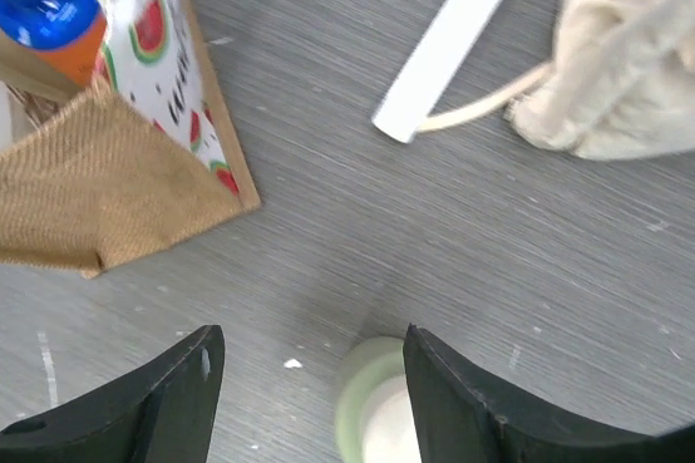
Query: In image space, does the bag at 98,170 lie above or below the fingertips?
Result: above
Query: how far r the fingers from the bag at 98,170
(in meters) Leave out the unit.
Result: 0.144
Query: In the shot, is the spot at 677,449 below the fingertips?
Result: yes
